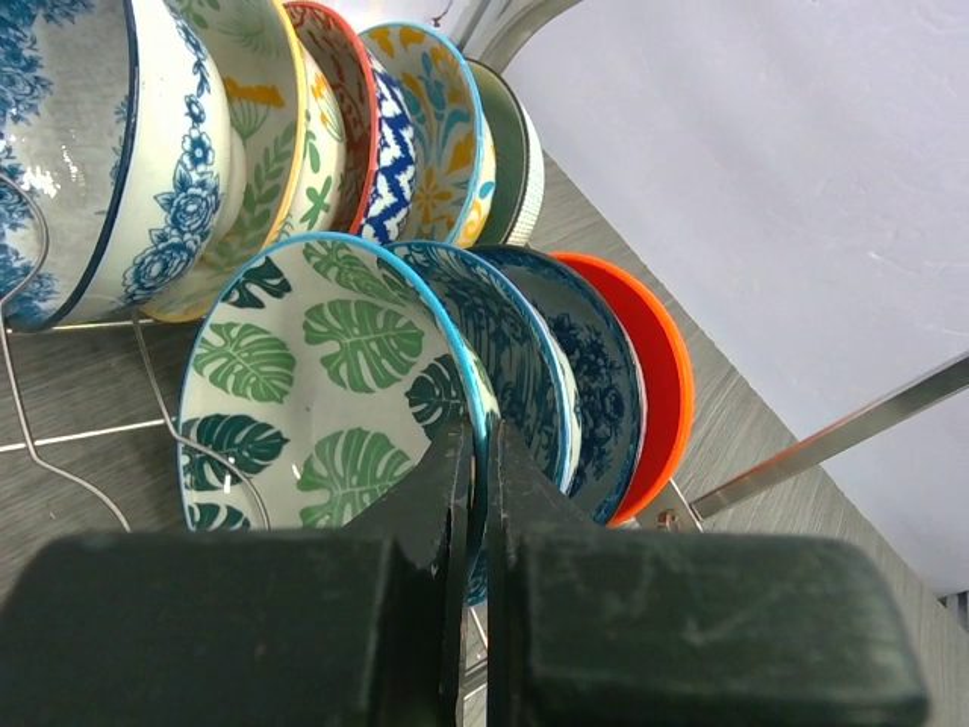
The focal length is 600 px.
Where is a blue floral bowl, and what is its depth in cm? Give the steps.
Location: (586, 329)
Endpoints: (535, 250), (627, 489)
Size in the image = sqrt((627 - 535)**2 + (489 - 250)**2) = 256 px
Physical size ~ 8.2 cm
Distance from the camera = focal length * physical size / size in the image = 600 * 8.2 / 256 = 19.2 cm
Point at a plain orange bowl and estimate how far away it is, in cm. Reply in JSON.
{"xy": [647, 321], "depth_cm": 21.2}
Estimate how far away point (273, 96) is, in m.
0.229
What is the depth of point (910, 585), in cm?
48.5
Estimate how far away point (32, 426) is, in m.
0.215
